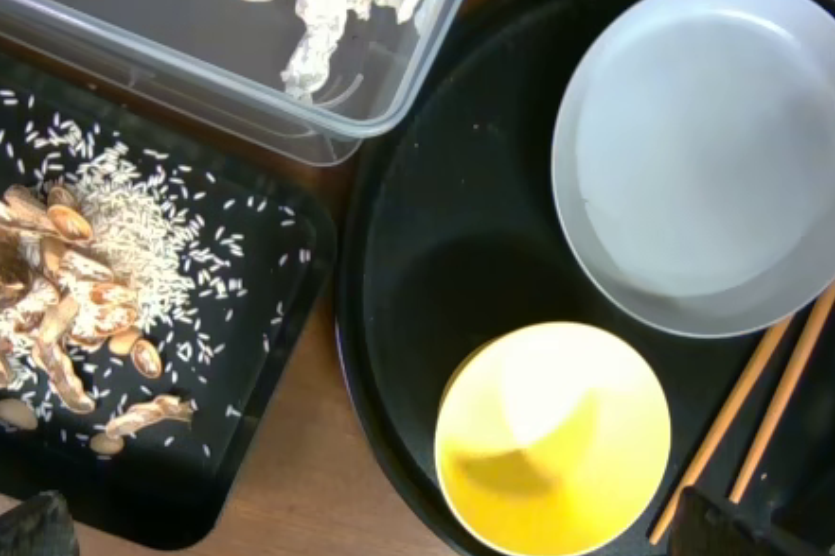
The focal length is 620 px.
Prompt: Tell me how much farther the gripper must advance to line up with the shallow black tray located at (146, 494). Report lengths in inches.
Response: 6.9 in

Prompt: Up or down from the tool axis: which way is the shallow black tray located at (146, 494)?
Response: Down

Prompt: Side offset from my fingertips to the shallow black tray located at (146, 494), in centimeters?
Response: Left by 12.3 cm

